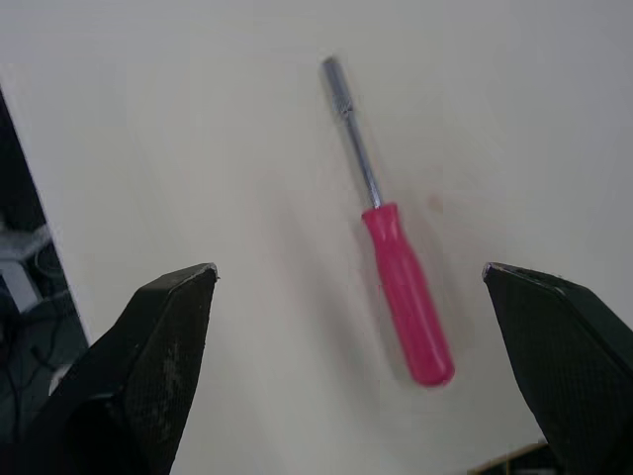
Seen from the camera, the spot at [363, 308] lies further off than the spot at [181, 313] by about 115mm.
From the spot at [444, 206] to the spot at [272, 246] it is 90mm.
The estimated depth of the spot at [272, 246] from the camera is 206mm.
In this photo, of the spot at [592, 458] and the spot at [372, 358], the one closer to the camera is the spot at [592, 458].
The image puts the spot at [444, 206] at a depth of 191mm.
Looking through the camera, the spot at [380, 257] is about 185mm away.
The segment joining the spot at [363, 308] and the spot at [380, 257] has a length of 27mm.
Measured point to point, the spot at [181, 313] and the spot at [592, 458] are 77mm apart.
